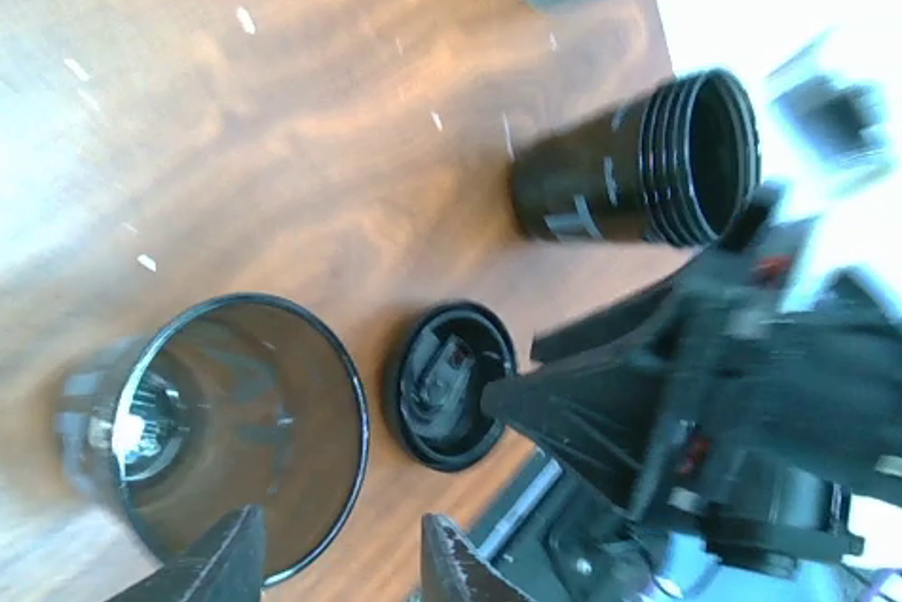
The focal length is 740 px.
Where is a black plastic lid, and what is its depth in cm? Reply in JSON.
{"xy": [454, 350], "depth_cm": 39.8}
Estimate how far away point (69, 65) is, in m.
0.269
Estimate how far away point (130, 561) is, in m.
0.292
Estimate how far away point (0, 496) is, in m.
0.260
